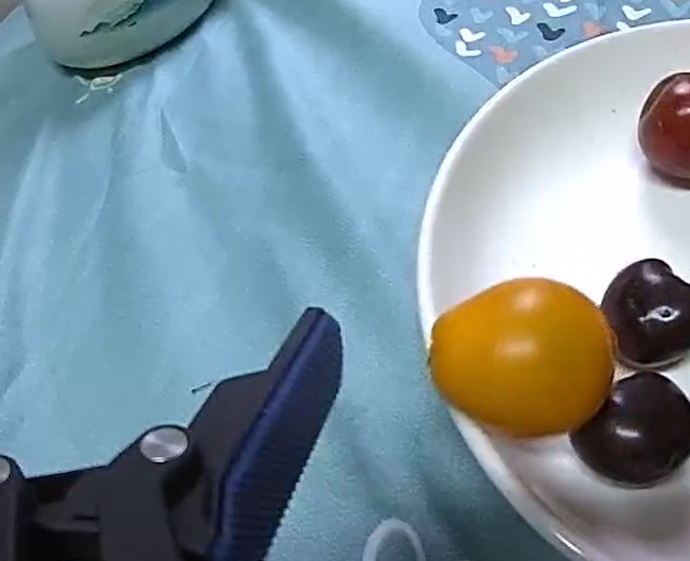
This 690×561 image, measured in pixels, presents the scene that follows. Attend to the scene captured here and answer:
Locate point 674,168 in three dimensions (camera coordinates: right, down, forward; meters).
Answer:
(0.116, -0.038, 0.207)

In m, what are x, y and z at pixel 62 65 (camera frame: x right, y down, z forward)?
(-0.194, -0.126, 0.386)

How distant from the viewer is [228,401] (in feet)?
0.317

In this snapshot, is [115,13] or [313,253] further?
[115,13]

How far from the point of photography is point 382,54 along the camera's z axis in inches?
12.29

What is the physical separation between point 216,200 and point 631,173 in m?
0.170

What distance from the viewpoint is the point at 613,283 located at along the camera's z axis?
0.177m

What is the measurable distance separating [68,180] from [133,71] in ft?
0.311

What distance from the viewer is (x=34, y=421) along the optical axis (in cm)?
22.1

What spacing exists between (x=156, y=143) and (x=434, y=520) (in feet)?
0.727

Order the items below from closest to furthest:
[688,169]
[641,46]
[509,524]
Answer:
[509,524], [688,169], [641,46]

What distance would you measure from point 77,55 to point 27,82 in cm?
5.6

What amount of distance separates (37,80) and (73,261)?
0.192 metres

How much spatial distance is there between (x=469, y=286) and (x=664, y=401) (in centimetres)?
6.7

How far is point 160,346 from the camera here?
0.233m

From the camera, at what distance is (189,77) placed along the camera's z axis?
0.344 meters

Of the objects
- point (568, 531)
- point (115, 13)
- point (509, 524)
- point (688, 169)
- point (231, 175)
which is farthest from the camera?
point (115, 13)

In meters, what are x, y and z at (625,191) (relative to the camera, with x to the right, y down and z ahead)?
(0.103, -0.031, 0.223)

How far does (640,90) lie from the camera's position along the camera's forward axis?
0.780 feet

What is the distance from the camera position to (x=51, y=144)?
0.330m

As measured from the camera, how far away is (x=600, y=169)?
22.9cm

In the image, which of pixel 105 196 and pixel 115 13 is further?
pixel 115 13

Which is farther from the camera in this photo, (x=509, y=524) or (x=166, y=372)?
(x=166, y=372)
